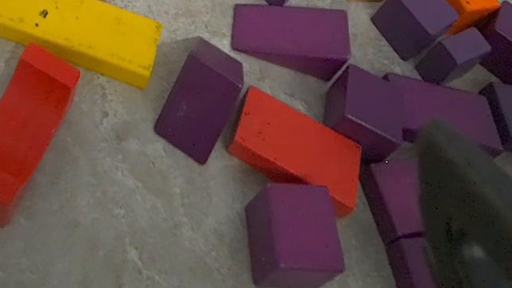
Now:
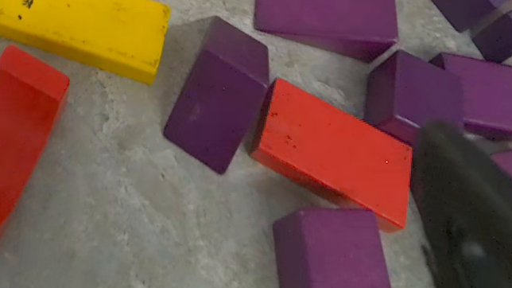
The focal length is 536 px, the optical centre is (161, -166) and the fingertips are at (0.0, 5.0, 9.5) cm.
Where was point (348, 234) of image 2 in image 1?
[305, 205]
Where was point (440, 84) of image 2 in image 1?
[385, 96]
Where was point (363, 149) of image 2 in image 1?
[321, 144]
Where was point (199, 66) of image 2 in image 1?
[186, 69]
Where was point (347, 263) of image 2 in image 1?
[305, 231]
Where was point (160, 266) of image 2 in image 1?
[151, 236]
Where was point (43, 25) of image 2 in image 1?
[56, 32]
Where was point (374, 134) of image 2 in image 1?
[331, 133]
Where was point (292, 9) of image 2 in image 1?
[263, 33]
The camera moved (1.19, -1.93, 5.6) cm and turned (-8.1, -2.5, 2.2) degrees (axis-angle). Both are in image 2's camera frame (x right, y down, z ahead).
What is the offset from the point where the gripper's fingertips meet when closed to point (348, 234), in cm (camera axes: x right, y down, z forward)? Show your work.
Match in image 1: (305, 205)
Lens distortion: small
With the camera's turn undone = (305, 205) rotated by (8.1, 2.5, -2.2) degrees = (330, 100)
Disparity in y = 100 − 234 = -134 px
Pixels from centre = 100 − (-166) = 266 px
Depth = (focal length × move down − pixels from centre × move ahead) ÷ disparity = (536 × (-1.93) − 266 × 5.6) ÷ (-134) = (-1034.48 − 1489.6) ÷ (-134) = -2524.08 ÷ (-134) = 18.8 cm
Right of the camera ≈ 6.6 cm
Down from the camera ≈ 13.1 cm
Offset = (right, down, depth) − fingertips = (6.6, 13.1, 18.8) − (0.0, 5.0, 9.5) = (6.6, 8.1, 9.3) cm
If I closed now, would that point be between the fingertips? no
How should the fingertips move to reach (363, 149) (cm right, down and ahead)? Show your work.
Match in image 1: (321, 144)
Lens distortion: small
With the camera's turn undone = (321, 144) rotated by (8.1, 2.5, -2.2) degrees = (345, 47)
Disparity in y = 47 − 149 = -102 px
Pixels from centre = 47 − (-166) = 213 px
Depth = (focal length × move down − pixels from centre × move ahead) ÷ disparity = (536 × (-1.93) − 213 × 5.6) ÷ (-102) = (-1034.48 − 1192.8) ÷ (-102) = -2227.28 ÷ (-102) = 21.8 cm
Right of the camera ≈ 8.3 cm
Down from the camera ≈ 12.0 cm
Offset = (right, down, depth) − fingertips = (8.3, 12.0, 21.8) − (0.0, 5.0, 9.5) = (8.3, 7.0, 12.3) cm
If I closed now, would that point be between the fingertips? no
